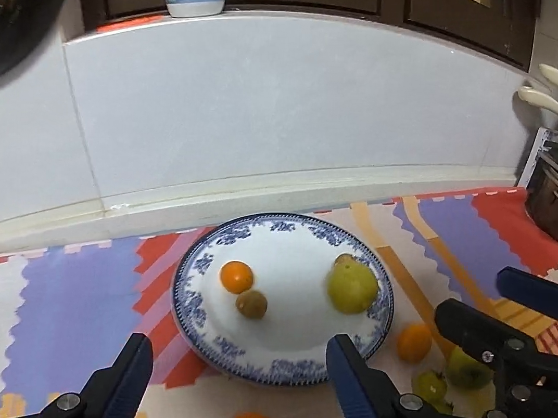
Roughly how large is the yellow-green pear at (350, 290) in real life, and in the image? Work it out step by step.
True size ≈ 5.0 cm
Edges: (339, 312), (364, 263)
Size in the image = sqrt((364 - 339)^2 + (312 - 263)^2) = 55 px
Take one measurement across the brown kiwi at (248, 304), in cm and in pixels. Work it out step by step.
True size ≈ 2.9 cm
Edges: (235, 302), (267, 307)
Size in the image = sqrt((267 - 235)^2 + (307 - 302)^2) = 32 px
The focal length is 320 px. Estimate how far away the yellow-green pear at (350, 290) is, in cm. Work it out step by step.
Distance = focal length * true size / size in the image = 320 * 5.0 / 55 = 29.1 cm
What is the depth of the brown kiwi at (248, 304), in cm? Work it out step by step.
Distance = focal length * true size / size in the image = 320 * 2.9 / 32 = 29.0 cm
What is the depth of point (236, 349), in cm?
26.5
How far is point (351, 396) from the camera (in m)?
0.088
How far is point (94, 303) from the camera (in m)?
0.311
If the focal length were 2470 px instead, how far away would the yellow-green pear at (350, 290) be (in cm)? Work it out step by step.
Distance = focal length * true size / size in the image = 2470 * 5.0 / 55 = 224.5 cm
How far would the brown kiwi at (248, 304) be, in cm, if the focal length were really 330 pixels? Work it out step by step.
Distance = focal length * true size / size in the image = 330 * 2.9 / 32 = 29.9 cm
